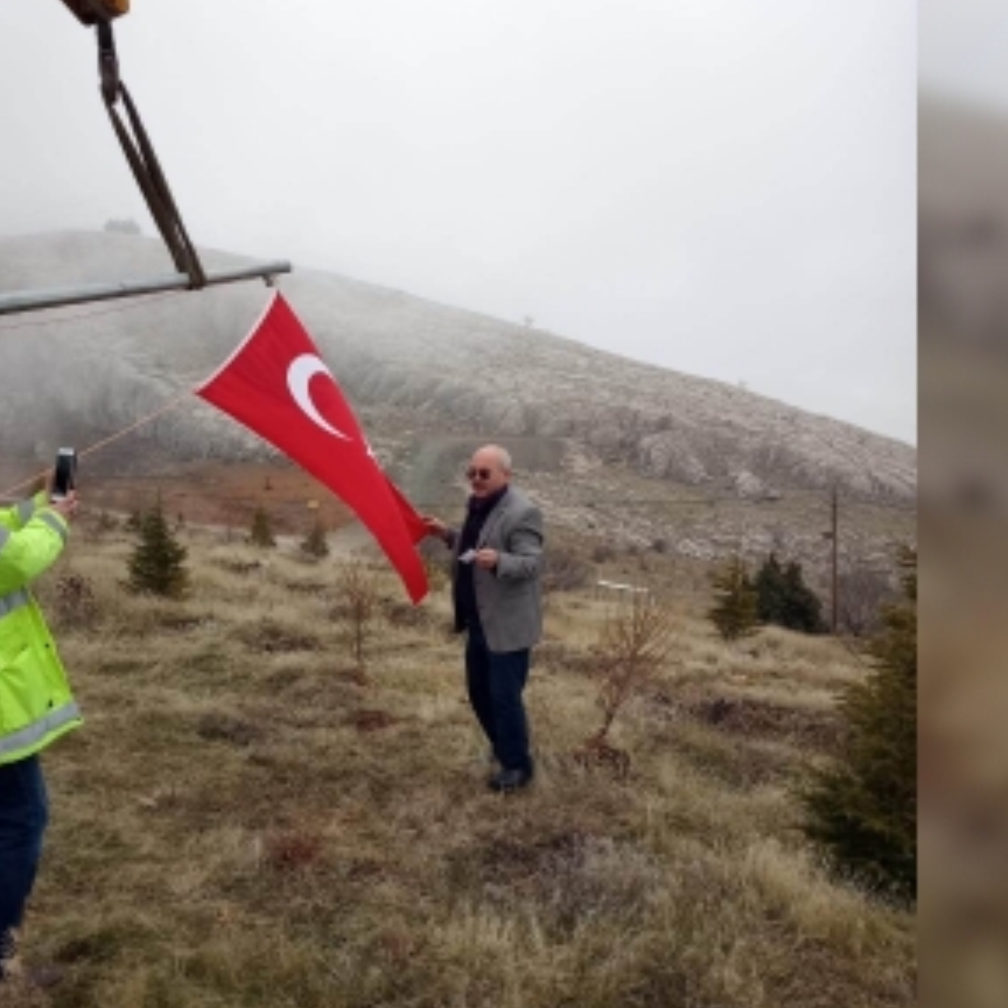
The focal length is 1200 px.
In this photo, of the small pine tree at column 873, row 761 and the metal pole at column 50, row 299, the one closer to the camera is the metal pole.
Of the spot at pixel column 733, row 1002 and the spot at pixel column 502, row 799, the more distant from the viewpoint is the spot at pixel column 502, row 799.
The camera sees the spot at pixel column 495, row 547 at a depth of 5.04 m.
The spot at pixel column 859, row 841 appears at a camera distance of 4.82 m.
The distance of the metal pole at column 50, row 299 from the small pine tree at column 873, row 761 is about 3.53 m.
